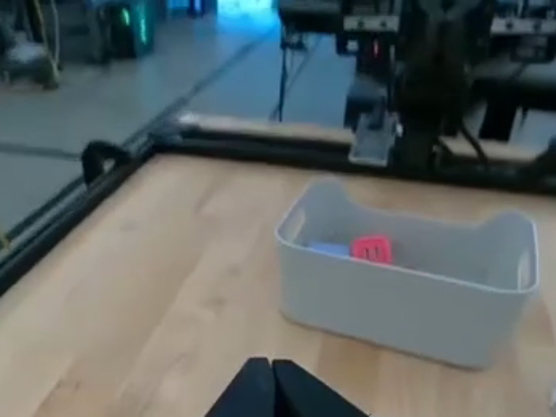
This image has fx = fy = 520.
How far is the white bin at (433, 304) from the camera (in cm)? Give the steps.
Physical size ~ 18.4 cm
Edges: (278, 250), (529, 296)
Size in pixels = sqrt((529 - 278)**2 + (296 - 250)**2) = 255 px
Depth = focal length * physical size / size in pixels = 520 * 18.4 / 255 = 37.5 cm
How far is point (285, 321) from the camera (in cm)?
47.0
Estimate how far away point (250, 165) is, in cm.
75.5
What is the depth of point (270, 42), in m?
4.356
